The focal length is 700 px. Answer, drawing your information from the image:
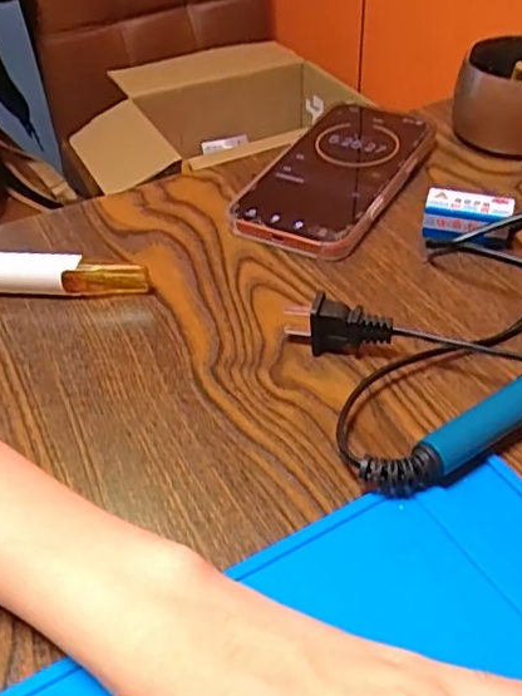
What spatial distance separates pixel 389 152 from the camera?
0.469 meters

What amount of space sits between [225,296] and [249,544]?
0.155 m

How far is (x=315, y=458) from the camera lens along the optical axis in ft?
0.992

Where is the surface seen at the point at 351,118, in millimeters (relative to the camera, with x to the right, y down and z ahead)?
(64, -160, 503)

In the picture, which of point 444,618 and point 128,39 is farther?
point 128,39

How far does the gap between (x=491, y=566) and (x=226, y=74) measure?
0.955 metres

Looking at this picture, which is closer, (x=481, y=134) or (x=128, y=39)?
(x=481, y=134)

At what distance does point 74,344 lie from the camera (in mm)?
364

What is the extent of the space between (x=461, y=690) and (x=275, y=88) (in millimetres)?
1039

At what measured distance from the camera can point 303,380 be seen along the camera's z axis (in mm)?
337

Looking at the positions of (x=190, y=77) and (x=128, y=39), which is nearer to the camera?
(x=190, y=77)

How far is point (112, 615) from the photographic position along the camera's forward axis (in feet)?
0.675

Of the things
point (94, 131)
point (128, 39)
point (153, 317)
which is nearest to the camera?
point (153, 317)

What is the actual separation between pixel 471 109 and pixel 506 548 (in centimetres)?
33.5

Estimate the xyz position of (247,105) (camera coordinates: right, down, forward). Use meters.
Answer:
(-0.020, -0.374, 1.118)

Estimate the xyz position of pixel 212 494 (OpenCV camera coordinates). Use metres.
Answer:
(-0.020, 0.061, 0.289)

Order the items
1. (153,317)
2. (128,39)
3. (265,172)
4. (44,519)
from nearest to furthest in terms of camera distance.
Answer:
(44,519) → (153,317) → (265,172) → (128,39)

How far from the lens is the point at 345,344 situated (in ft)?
1.120

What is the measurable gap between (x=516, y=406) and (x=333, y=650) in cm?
13.6

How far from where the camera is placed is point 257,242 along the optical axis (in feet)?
1.381

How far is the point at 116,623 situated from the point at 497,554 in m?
0.144

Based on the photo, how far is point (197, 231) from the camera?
0.440m

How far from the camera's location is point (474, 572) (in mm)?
256
